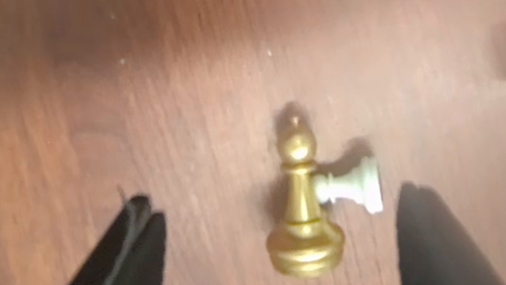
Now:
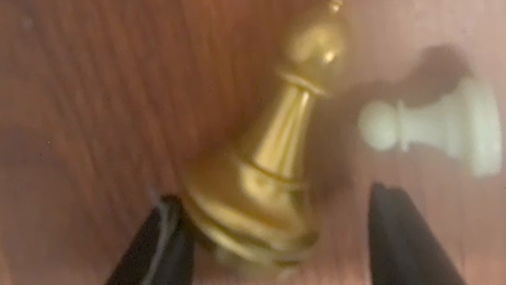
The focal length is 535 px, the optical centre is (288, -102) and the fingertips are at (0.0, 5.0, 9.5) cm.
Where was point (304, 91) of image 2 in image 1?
[299, 172]
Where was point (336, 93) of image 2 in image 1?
[310, 171]
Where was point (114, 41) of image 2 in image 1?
[169, 151]
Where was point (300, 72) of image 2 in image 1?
[294, 162]
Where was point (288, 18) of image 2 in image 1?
[265, 130]
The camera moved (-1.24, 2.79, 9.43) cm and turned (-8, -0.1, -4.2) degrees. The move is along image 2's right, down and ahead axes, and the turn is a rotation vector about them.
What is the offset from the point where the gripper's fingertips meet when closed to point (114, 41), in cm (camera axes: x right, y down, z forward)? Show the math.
Match in image 1: (169, 151)
Lens distortion: small
Corrected for the turn = (169, 151) rotated by (8, 0.1, 4.2) degrees = (162, 56)
Disparity in x = 162 - 114 = 48 px
Pixels from centre = 162 - 288 = -126 px
Depth = (focal length × move right - pixels from centre × move ahead) / disparity = (535 × (-1.24) - (-126) × 9.43) / 48 = (-663.4 - (-1188.18)) / 48 = 524.78 / 48 = 10.9 cm
Right of the camera = (x - centre x) × depth / focal length = (114 - 288) × 10.9 / 535 = -3.5 cm
Down from the camera = (y - centre y) × depth / focal length = (41 - (-102)) × 10.9 / 535 = 2.9 cm
From the fingertips = (right, down, depth) - fingertips = (-3.5, 2.9, 10.9) - (0.0, 5.0, 9.5) = (-3.5, -2.1, 1.4) cm
Between the fingers? no
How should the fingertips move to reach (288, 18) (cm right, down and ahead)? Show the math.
Match in image 1: (265, 130)
Lens distortion: small, but non-square pixels can throw off triangulation
Depth ≈ 10.4 cm
Right of the camera = (x - centre x) × depth / focal length = (288 - 288) × 10.4 / 535 = 0.0 cm
Down from the camera = (y - centre y) × depth / focal length = (18 - (-102)) × 10.4 / 535 = 2.3 cm
From the fingertips = (right, down, depth) - fingertips = (0.0, 2.3, 10.4) - (0.0, 5.0, 9.5) = (0.0, -2.7, 0.9) cm
Between the fingers? no
